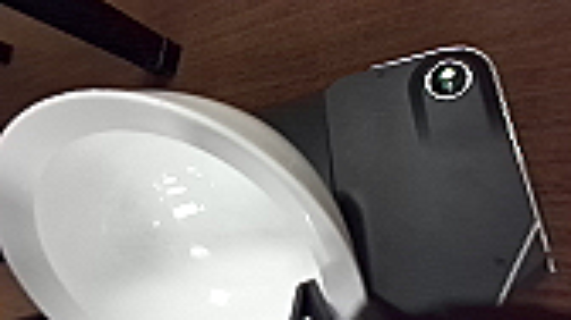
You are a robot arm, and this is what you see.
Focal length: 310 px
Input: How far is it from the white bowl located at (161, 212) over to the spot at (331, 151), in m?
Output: The direct distance between the white bowl located at (161, 212) and the spot at (331, 151) works out to 0.336 meters.
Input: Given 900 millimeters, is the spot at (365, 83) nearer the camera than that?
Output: yes
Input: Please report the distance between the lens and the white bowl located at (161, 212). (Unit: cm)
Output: The white bowl located at (161, 212) lies at roughly 16.9 centimeters from the camera.
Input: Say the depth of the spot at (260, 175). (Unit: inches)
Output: Looking through the camera, the spot at (260, 175) is about 4.9 inches away.
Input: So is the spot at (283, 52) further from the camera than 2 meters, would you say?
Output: no
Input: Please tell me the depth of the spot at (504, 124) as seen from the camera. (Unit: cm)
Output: In this image, the depth of the spot at (504, 124) is roughly 37.6 centimeters.
